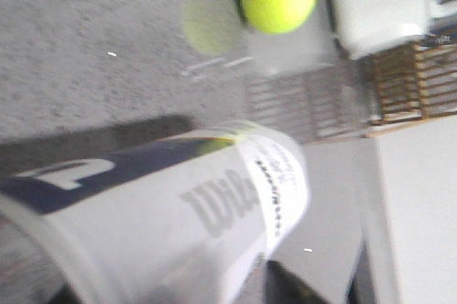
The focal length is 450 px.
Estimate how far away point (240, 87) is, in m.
0.376
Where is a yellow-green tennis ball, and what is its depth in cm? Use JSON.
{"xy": [269, 16], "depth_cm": 40.2}
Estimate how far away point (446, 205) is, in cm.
98.3
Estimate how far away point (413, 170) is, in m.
1.013
